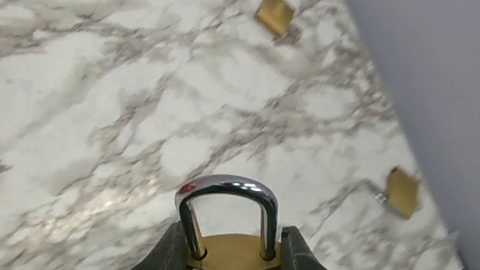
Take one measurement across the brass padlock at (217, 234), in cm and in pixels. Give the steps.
Physical span ~ 2.8 cm
Edges: (185, 237), (276, 230)
Span in pixels = sqrt((276 - 185)**2 + (237 - 230)**2) = 91 px
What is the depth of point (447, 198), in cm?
76.2
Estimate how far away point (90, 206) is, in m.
0.422
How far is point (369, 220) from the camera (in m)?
0.633
